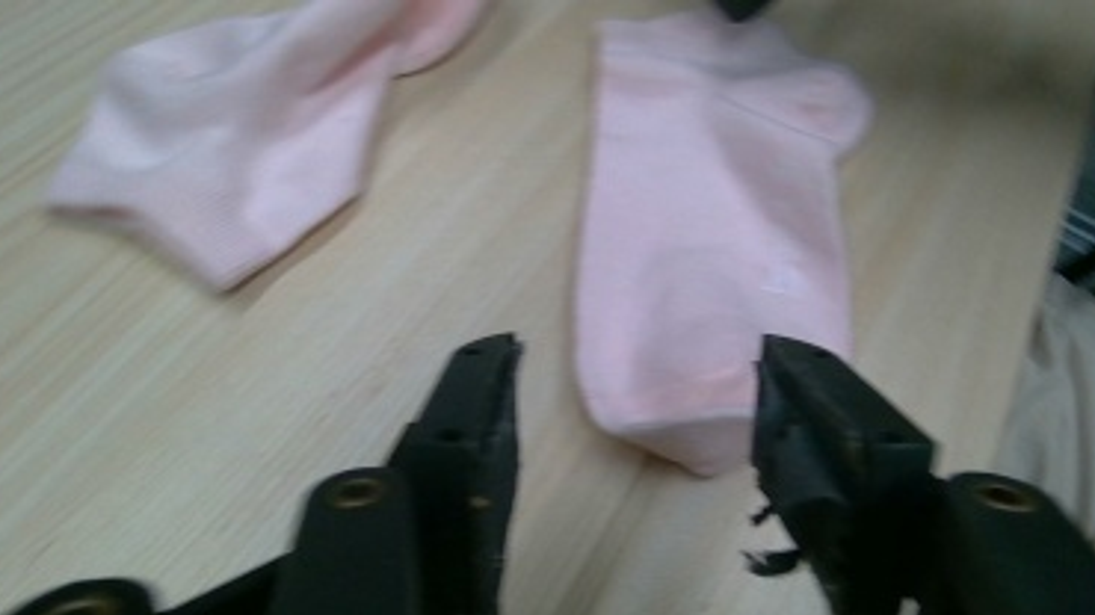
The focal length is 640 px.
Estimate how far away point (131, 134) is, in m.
0.18
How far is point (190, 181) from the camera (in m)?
0.17
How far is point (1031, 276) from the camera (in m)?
0.20
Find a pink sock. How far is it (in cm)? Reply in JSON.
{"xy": [732, 116], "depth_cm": 22.2}
